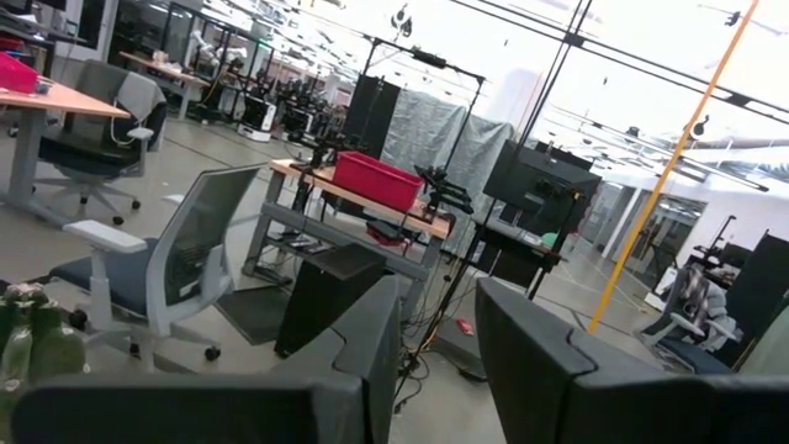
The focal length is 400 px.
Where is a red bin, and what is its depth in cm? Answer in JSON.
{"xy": [365, 176], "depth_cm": 256.3}
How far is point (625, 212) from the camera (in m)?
4.570
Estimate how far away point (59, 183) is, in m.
2.764
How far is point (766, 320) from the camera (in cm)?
469.8
